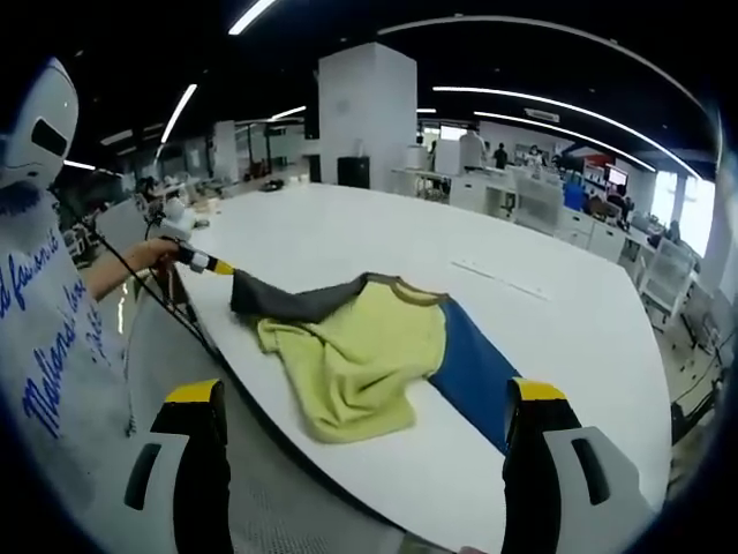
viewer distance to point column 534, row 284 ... 21.3 inches
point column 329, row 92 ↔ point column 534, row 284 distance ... 137.3 inches
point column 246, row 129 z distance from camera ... 194.2 inches
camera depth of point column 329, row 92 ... 105.0 inches
